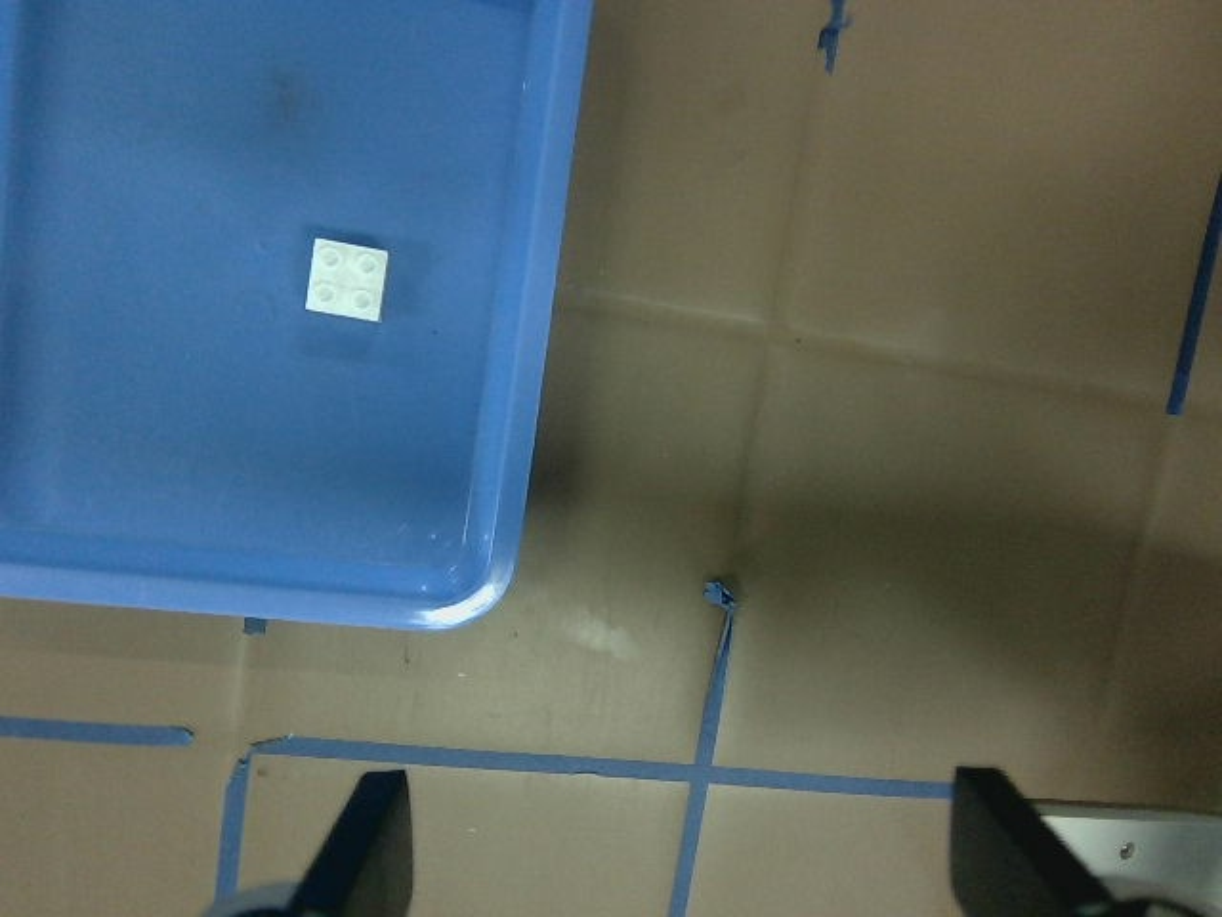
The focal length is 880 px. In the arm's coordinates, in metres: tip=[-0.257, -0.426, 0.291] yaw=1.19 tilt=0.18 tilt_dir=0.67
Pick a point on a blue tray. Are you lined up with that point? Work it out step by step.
Blue tray: pixel (218, 447)
Where the gripper would land: (547, 463)
Offset right in the picture ≈ -0.153 m
Offset up in the picture ≈ 0.016 m
Picture right, in the arm's axes = (cos(yaw), sin(yaw)) = (cos(1.19), sin(1.19)) = (0.372, 0.928)
Picture up, in the arm's axes = (-sin(yaw), cos(yaw)) = (-0.928, 0.372)
Move = offset right × picture right + offset up × picture up = -0.153 × (0.372, 0.928) + 0.016 × (-0.928, 0.372) = (-0.072, -0.136) m
Goal = tip + move = (-0.257, -0.426) + (-0.072, -0.136) = (-0.329, -0.562) m
Distance to move = √((-0.072)² + (-0.136)²) = 0.154 m
Lined up (within 0.02 m)? 0.154 ≥ 0.02, so no
